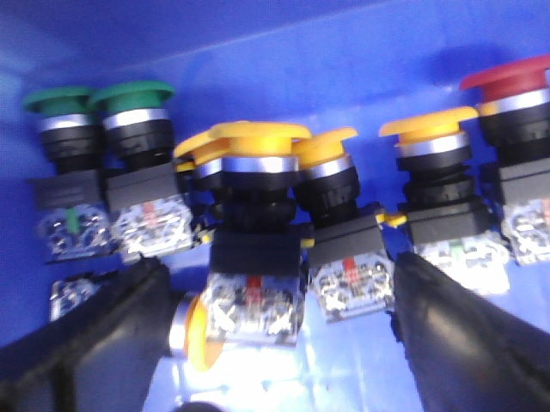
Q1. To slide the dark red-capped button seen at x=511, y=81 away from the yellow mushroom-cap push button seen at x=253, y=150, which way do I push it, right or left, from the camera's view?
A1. right

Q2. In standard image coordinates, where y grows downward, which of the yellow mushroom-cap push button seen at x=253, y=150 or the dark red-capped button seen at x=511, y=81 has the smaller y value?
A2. the dark red-capped button

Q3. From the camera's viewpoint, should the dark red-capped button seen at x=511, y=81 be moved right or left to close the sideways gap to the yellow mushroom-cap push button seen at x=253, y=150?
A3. left

